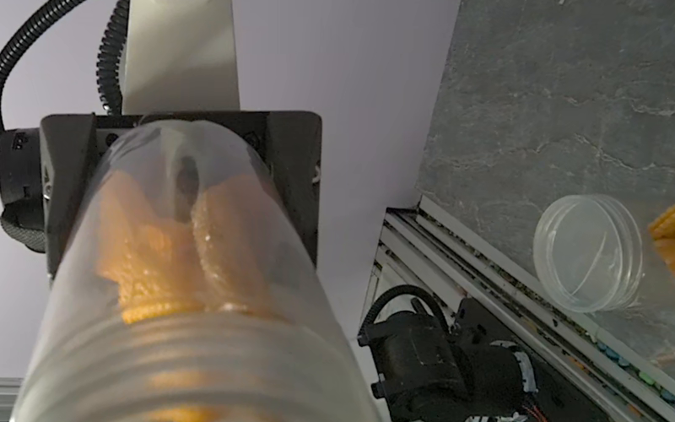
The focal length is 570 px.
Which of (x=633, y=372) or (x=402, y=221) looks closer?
(x=633, y=372)

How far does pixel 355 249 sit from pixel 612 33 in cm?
40.3

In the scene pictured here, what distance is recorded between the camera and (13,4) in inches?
22.93

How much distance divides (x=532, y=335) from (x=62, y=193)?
49.9cm

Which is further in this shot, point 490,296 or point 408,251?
point 408,251

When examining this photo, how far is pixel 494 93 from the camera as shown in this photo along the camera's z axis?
0.661 meters

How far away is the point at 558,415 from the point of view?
1.753 ft

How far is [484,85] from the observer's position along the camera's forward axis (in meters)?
0.673

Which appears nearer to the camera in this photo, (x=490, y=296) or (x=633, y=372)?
(x=633, y=372)

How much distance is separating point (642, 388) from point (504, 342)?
120 millimetres

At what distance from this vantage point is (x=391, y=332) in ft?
1.765

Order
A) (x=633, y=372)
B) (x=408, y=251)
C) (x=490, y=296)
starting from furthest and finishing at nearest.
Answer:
(x=408, y=251) → (x=490, y=296) → (x=633, y=372)

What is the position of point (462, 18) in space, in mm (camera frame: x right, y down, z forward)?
(130, -201, 718)

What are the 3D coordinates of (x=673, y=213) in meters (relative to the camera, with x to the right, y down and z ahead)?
(0.197, 0.004, 0.415)

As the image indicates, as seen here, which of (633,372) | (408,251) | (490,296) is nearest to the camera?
(633,372)

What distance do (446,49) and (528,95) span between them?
0.186m

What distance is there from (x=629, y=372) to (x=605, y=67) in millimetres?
228

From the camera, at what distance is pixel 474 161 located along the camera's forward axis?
682mm

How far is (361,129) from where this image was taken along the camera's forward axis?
770 mm

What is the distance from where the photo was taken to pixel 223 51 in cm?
20.6

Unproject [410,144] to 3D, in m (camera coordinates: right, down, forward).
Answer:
(0.086, -0.080, 0.808)

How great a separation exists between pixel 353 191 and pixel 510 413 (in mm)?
335

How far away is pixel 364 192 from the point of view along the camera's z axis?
807mm
